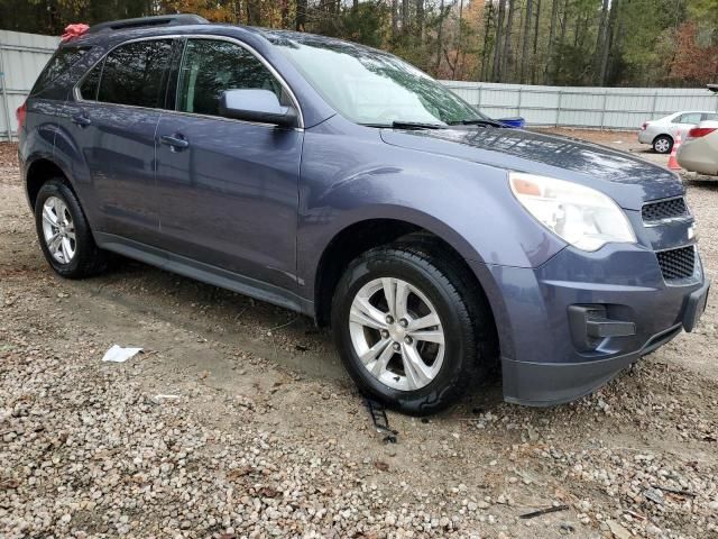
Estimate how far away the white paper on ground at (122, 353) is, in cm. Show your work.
Edge pixels: (101, 360), (142, 348)
True size ≈ 24.1 cm
Size in pixels = sqrt((142 - 101)^2 + (360 - 348)^2) = 43 px
Focal length ≈ 590 px
Distance = focal length * true size / size in pixels = 590 * 24.1 / 43 = 330.7 cm
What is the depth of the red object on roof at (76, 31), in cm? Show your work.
Edge pixels: (60, 37), (89, 26)
True size ≈ 25.6 cm
Size in pixels = sqrt((89 - 60)^2 + (37 - 26)^2) = 31 px
Distance = focal length * true size / size in pixels = 590 * 25.6 / 31 = 487.2 cm
